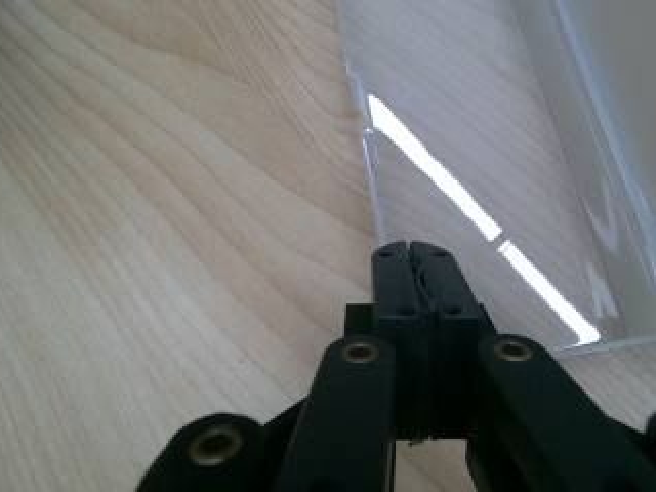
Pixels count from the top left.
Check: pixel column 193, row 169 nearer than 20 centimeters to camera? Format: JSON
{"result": true}
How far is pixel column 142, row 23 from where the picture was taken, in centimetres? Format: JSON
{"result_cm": 18.1}
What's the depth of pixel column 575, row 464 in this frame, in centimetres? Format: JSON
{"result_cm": 4.6}
